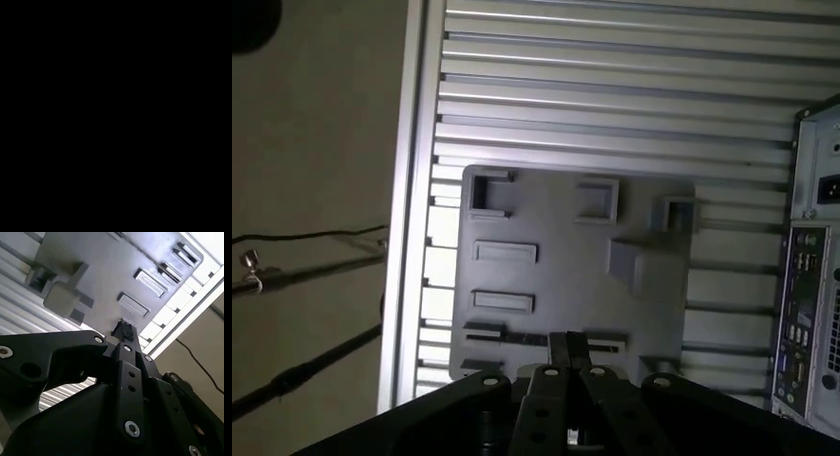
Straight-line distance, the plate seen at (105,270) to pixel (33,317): 16.0 centimetres.
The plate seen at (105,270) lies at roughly 30.9 centimetres from the camera.
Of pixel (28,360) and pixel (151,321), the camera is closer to pixel (28,360).
